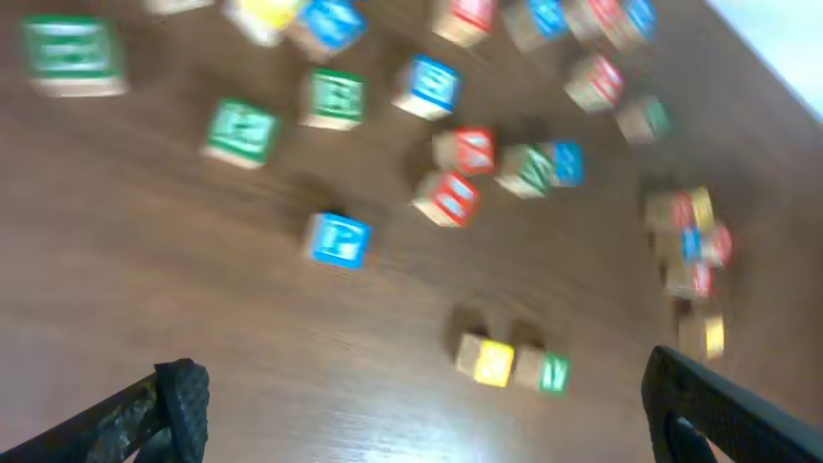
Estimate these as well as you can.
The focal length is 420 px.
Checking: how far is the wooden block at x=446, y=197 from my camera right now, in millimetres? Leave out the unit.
302

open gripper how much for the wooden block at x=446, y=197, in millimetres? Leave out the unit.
45

